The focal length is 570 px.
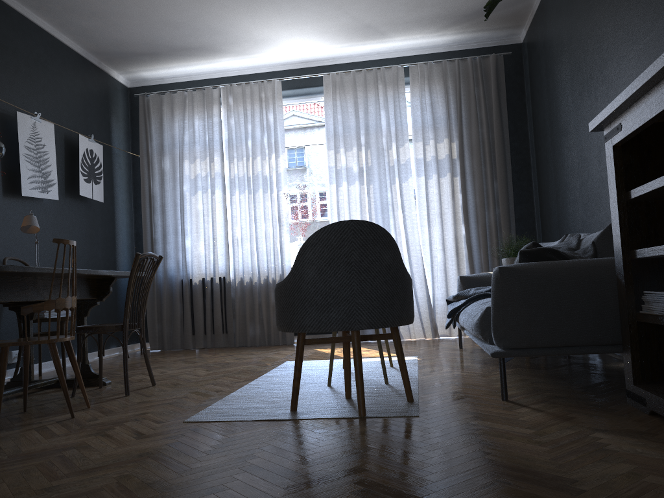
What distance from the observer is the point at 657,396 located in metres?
2.02

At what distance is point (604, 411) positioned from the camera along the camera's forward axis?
2215 mm

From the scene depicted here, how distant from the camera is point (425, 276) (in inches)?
225

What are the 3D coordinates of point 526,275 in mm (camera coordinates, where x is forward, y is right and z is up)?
(2455, 829, -76)

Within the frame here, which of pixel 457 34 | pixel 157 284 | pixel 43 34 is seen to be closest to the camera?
pixel 43 34

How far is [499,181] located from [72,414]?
436cm

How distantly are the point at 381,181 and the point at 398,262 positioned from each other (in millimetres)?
3417

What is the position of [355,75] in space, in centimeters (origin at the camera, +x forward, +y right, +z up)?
(590, 24, 188)

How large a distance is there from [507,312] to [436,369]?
119 cm

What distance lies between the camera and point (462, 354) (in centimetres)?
427

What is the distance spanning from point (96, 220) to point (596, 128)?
4.74m

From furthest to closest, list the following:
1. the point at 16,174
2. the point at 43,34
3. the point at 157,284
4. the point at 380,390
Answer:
the point at 157,284 > the point at 43,34 > the point at 16,174 > the point at 380,390

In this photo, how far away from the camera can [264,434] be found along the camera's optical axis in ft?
7.11

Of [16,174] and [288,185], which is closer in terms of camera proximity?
[16,174]

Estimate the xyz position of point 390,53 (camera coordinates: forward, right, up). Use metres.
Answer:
(6.06, 0.61, 2.16)

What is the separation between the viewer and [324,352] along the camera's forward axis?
497 centimetres

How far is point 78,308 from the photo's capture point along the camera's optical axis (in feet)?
12.4

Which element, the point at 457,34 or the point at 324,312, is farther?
the point at 457,34

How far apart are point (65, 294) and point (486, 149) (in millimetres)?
4049

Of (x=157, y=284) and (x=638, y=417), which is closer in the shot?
(x=638, y=417)

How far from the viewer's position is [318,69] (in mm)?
6183

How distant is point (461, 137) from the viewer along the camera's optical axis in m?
5.71

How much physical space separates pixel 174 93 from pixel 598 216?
4505 millimetres
